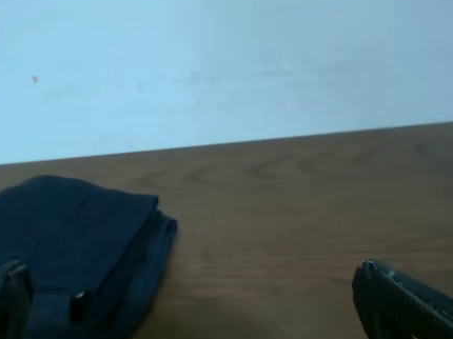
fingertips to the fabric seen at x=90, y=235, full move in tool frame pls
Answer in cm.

It's 12.2 centimeters left, 18.8 centimeters down and 25.1 centimeters forward.

